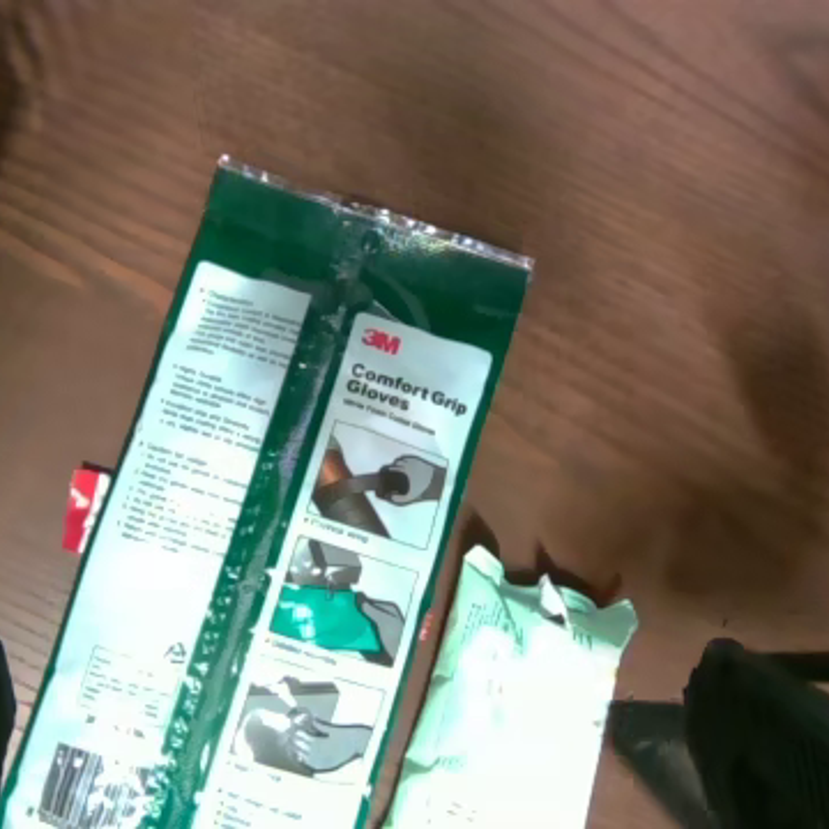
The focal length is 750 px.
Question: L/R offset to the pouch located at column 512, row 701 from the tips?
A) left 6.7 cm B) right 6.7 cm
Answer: B)

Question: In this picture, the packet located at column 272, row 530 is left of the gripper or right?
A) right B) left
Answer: B)

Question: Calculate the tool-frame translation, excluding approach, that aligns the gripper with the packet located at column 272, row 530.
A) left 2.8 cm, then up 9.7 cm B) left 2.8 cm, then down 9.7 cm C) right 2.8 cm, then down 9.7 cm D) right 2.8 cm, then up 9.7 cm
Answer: B)

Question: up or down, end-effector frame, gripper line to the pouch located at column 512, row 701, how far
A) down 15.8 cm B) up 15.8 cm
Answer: A)

